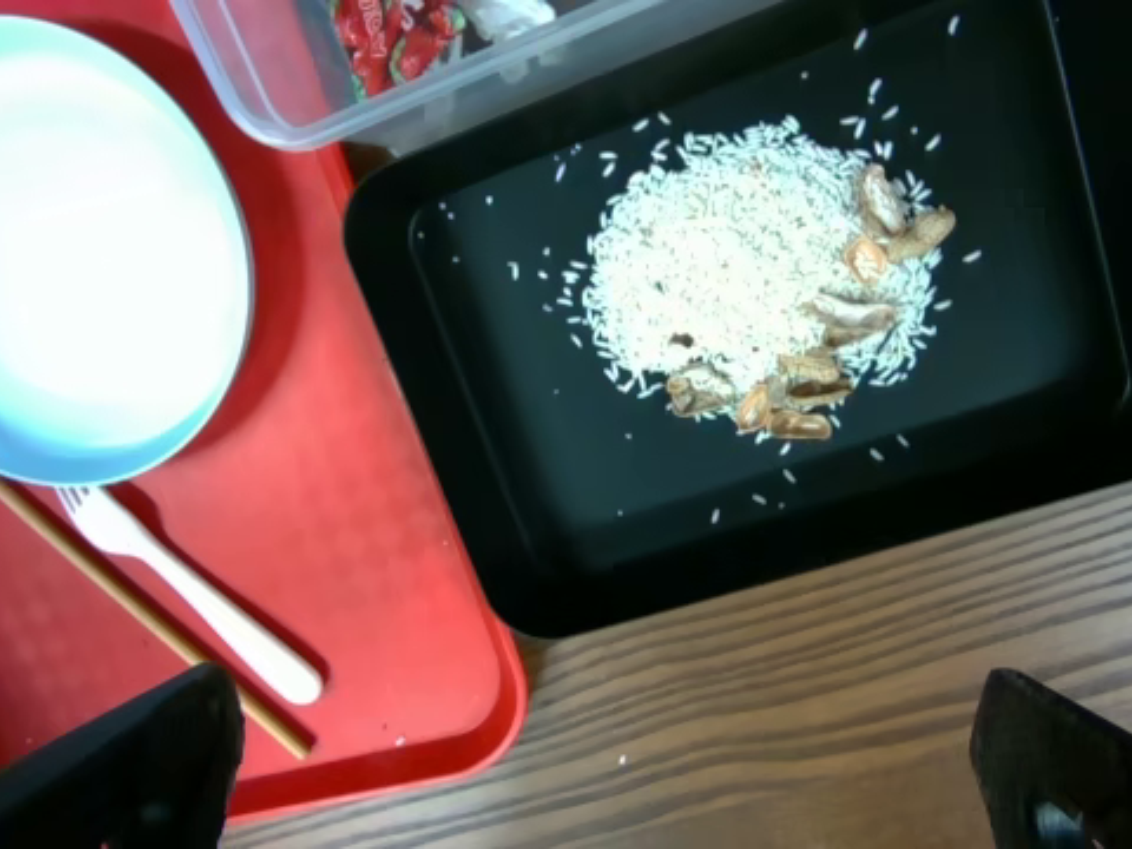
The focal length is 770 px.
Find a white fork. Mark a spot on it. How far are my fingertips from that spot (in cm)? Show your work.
Where the fingertips would meet: at (604, 704), depth ≈ 9.5 cm
White fork: at (107, 522), depth ≈ 34.1 cm
Ahead = object depth - fingertip depth = 34.1 - 9.5 = 24.6 cm
Right of the fingertips ≈ -22.4 cm
Down from the fingertips ≈ 1.0 cm
Straight-line distance = sqrt(ahead^2 + right^2 + down^2) = sqrt(24.6^2 + (-22.4)^2 + 1.0^2) = 33.3 cm
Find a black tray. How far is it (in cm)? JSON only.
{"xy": [1062, 399], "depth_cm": 29.1}
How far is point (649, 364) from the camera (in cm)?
30.4
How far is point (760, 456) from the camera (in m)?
0.308
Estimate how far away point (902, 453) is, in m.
0.302
